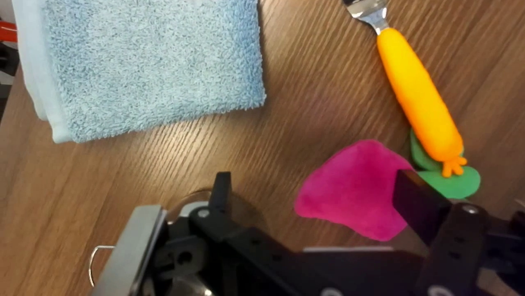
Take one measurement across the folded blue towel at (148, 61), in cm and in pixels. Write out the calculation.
Actual size ≈ 16.3 cm
Edges: (23, 73), (260, 51)
Size in the image = √((260 − 23)² + (73 − 51)²) = 238 px
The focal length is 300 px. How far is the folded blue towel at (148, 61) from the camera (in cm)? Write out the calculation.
Distance = focal length × actual size / size in the image = 300 × 16.3 / 238 = 20.5 cm
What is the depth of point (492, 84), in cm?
19.0
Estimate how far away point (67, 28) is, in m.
0.198
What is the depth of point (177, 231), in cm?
11.2
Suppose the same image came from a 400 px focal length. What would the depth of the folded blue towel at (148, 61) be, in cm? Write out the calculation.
Distance = focal length × actual size / size in the image = 400 × 16.3 / 238 = 27.4 cm
